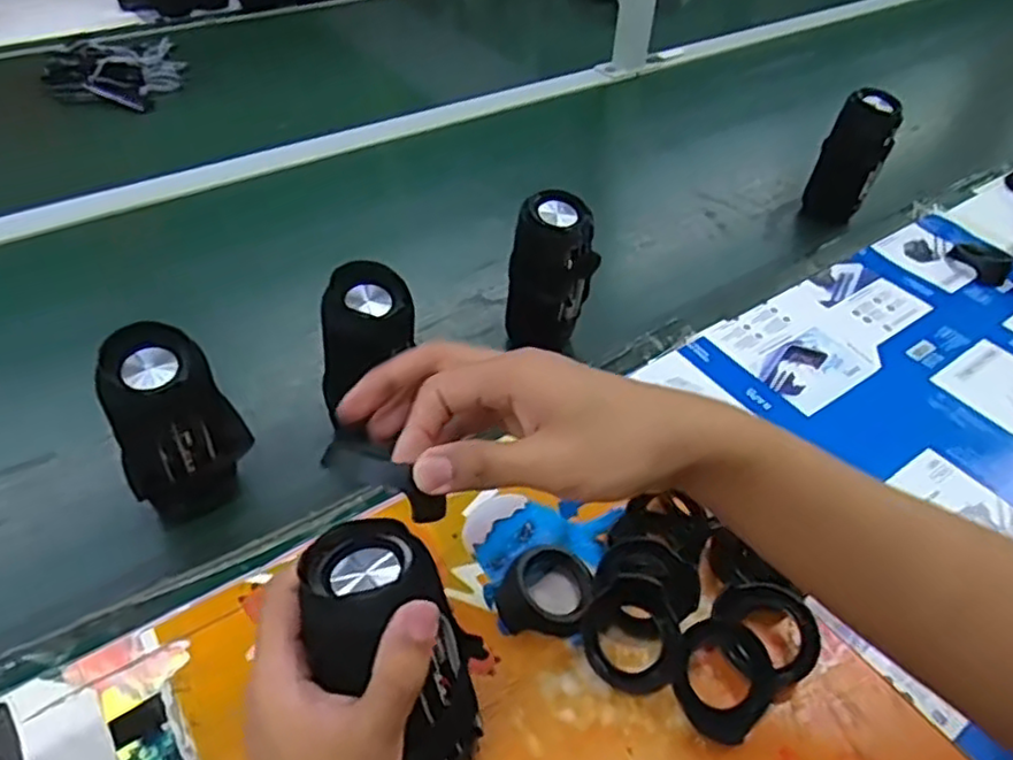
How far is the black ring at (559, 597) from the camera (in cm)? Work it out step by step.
Edges: (495, 592), (592, 592)
True span ≈ 6.4 cm
Apparent span = 592 - 495 = 97 px
Focal length ≈ 740 px
Distance = focal length * true span / apparent span = 740 * 6.4 / 97 = 48.8 cm
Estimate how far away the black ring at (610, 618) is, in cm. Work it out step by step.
Edges: (631, 575), (631, 695)
True span ≈ 7.6 cm
Apparent span = 695 - 575 = 120 px
Distance = focal length * true span / apparent span = 740 * 7.6 / 120 = 46.9 cm
